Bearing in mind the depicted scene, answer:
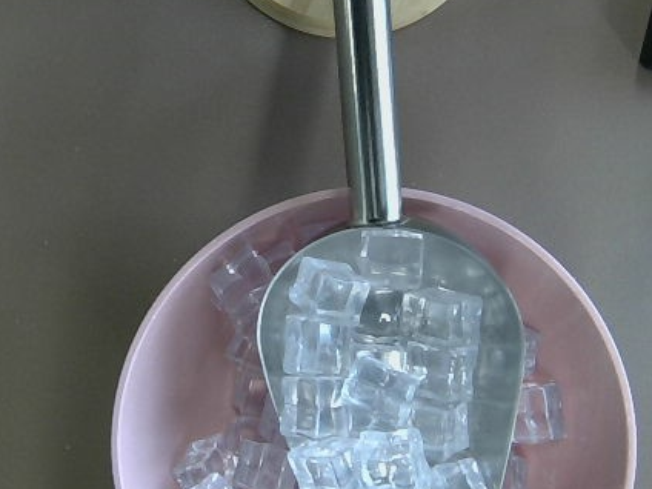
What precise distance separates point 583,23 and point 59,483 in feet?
1.187

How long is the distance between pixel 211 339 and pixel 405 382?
0.106 metres

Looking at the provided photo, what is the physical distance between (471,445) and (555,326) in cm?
6.0

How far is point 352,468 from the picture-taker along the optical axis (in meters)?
0.283

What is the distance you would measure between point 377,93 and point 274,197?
13.8cm

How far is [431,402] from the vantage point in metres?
0.284

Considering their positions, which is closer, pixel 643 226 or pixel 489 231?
pixel 489 231

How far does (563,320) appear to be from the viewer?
29.4cm

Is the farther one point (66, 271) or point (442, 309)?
point (66, 271)

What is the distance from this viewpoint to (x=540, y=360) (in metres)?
0.323

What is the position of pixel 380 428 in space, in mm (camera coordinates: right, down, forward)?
(22, 73, 283)

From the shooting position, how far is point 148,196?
36.8cm

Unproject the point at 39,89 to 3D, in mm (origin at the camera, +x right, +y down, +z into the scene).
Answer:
(-151, -82, 366)

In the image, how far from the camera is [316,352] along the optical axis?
11.20 inches

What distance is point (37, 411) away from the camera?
1.189 feet

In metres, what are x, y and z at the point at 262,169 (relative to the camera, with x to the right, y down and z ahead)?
(-0.033, -0.039, 0.371)

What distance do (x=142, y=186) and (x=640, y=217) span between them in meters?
0.256

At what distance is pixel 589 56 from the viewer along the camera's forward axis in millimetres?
379

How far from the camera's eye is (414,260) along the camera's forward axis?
0.899 ft

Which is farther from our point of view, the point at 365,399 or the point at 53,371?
the point at 53,371

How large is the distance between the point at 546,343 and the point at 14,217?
27.0 centimetres
